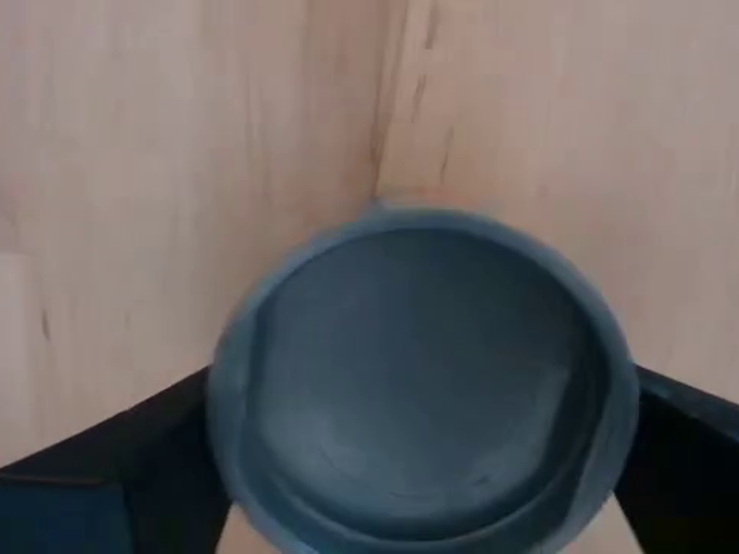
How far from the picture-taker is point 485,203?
12.6 cm

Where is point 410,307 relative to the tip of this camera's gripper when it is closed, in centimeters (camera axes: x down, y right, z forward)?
(-1.4, -0.5, -2.5)

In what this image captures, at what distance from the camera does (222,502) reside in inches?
3.36

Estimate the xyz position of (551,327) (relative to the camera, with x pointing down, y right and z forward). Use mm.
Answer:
(8, 30, 82)

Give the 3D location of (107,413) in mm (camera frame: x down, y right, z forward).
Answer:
(40, -77, 147)

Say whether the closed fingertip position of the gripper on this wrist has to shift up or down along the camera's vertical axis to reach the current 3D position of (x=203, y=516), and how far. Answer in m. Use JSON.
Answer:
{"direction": "down", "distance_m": 0.018}

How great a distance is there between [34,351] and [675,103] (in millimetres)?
183

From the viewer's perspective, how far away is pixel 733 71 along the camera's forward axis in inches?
4.56

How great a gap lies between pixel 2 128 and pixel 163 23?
0.052 metres

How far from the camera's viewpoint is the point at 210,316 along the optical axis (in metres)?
0.138

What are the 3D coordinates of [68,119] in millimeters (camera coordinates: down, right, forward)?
(-41, -77, 129)

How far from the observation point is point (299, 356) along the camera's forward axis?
0.279ft

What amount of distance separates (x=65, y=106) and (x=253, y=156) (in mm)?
50

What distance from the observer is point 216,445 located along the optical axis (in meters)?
0.080

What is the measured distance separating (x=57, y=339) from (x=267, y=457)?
0.092 meters

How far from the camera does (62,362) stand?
14.4 centimetres

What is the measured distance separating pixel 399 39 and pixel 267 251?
0.062 metres

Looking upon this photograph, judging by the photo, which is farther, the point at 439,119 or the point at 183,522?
the point at 439,119

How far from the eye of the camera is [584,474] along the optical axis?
0.082 m

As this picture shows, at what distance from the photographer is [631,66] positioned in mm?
117

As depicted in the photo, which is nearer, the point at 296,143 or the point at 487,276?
the point at 487,276

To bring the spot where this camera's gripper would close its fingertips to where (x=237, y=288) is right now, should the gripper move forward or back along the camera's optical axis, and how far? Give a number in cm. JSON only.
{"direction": "forward", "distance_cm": 2.7}

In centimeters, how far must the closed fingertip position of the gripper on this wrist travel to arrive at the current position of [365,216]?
4.2

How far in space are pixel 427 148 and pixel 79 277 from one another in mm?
101

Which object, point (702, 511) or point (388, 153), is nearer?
point (702, 511)
